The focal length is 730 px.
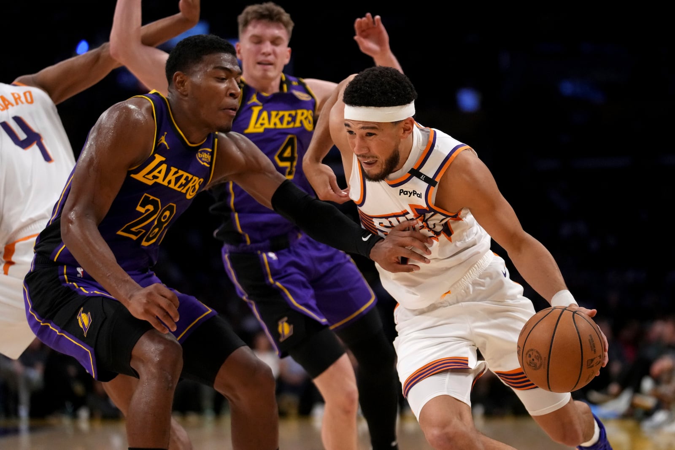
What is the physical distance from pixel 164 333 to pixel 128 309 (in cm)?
19

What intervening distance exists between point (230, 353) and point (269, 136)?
181 cm

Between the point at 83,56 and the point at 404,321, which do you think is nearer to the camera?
the point at 404,321

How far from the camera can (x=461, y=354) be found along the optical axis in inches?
144

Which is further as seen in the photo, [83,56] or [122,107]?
[83,56]

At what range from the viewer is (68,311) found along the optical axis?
328cm

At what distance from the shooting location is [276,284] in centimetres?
485

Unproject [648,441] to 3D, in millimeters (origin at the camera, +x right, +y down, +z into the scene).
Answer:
(3161, 2206, 7461)

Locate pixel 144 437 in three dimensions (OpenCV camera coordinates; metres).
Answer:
(-0.77, 0.85, 2.94)

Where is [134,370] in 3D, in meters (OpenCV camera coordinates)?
(-0.86, 0.62, 3.11)

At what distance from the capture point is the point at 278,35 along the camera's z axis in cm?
497

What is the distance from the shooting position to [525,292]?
12.3 metres

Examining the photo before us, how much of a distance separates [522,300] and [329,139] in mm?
1420

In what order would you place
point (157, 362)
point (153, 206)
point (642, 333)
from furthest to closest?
point (642, 333) → point (153, 206) → point (157, 362)

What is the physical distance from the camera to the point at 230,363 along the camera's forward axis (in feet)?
11.4

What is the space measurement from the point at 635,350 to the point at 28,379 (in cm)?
892

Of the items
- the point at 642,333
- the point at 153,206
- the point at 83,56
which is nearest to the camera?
the point at 153,206

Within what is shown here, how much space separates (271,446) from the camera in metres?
3.63

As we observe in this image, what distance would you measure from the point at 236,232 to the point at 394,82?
184cm

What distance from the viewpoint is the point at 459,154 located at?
3592mm

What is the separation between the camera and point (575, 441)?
404 centimetres

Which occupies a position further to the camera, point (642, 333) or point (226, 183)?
point (642, 333)

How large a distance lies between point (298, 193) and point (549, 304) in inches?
56.3
